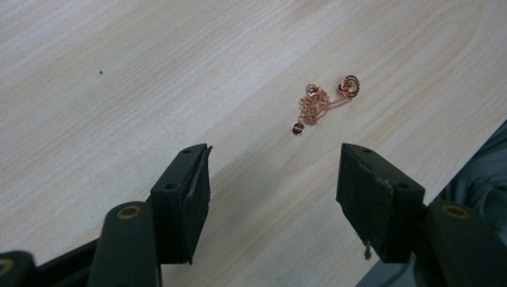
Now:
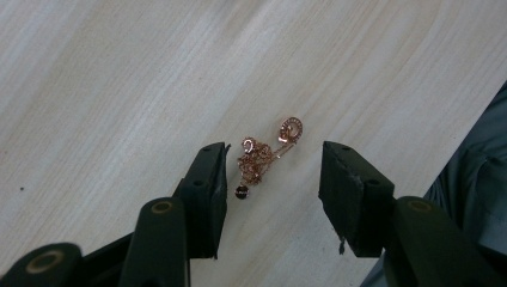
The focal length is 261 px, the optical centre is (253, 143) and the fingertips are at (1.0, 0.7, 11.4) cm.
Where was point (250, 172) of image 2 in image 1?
[308, 112]
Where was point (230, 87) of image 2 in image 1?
[305, 42]
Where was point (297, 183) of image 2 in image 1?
[347, 135]
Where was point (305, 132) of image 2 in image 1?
[360, 93]
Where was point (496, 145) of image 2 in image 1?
[500, 178]
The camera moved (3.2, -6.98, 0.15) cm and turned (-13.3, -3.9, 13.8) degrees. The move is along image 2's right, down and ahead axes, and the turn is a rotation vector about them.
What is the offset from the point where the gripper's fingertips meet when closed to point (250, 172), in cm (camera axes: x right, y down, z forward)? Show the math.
In image 1: (308, 112)
Lens distortion: small
With the camera's turn undone = (308, 112) rotated by (13.3, 3.9, -13.8) degrees = (313, 31)
Disparity in y = 31 - 172 = -141 px
Pixels from centre = 31 - 143 = -112 px
Depth = (focal length · move down - pixels from centre · move ahead) / disparity = (261 · (-6.98) - (-112) · 0.15) / (-141) = (-1821.78 - (-16.8)) / (-141) = -1804.98 / (-141) = 12.8 cm
Right of the camera = (x - centre x) · depth / focal length = (250 - 253) · 12.8 / 261 = -0.1 cm
Down from the camera = (y - centre y) · depth / focal length = (172 - 143) · 12.8 / 261 = 1.4 cm
From the fingertips = (right, down, depth) - fingertips = (-0.1, 1.4, 12.8) - (1.0, 0.7, 11.4) = (-1.1, 0.7, 1.4) cm
Between the fingers? maybe
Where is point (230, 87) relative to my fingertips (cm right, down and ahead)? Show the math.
In image 1: (305, 42)
Lens distortion: small
With the camera's turn undone = (305, 42) rotated by (13.3, 3.9, -13.8) degrees = (294, -52)
Disparity in y = -52 - 87 = -139 px
Pixels from centre = -52 - 143 = -195 px
Depth = (focal length · move down - pixels from centre · move ahead) / disparity = (261 · (-6.98) - (-195) · 0.15) / (-139) = (-1821.78 - (-29.25)) / (-139) = -1792.53 / (-139) = 12.9 cm
Right of the camera = (x - centre x) · depth / focal length = (230 - 253) · 12.9 / 261 = -1.1 cm
Down from the camera = (y - centre y) · depth / focal length = (87 - 143) · 12.9 / 261 = -2.8 cm
From the fingertips = (right, down, depth) - fingertips = (-1.1, -2.8, 12.9) - (1.0, 0.7, 11.4) = (-2.1, -3.5, 1.5) cm
Between the fingers? no
